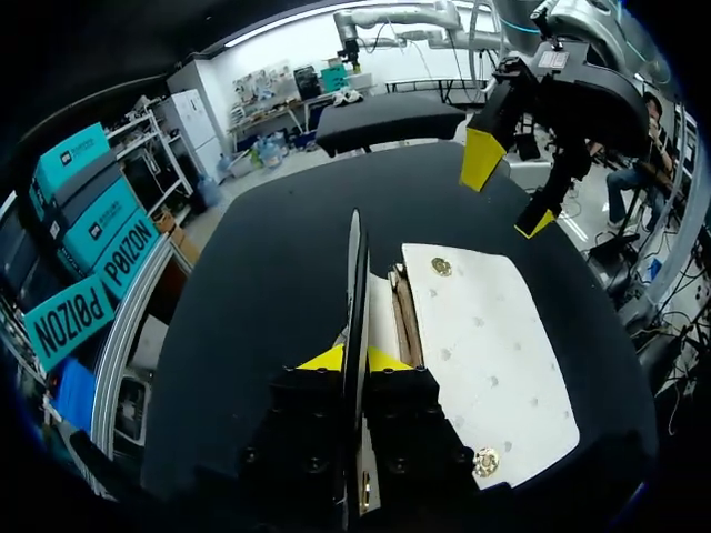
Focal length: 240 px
nearer the camera, the spot at pixel <346, 151> or the spot at pixel <231, 109>: spot at pixel <346, 151>
depth of the spot at pixel <224, 411> (m): 0.210
measured depth of the spot at pixel <386, 180> (m): 0.489
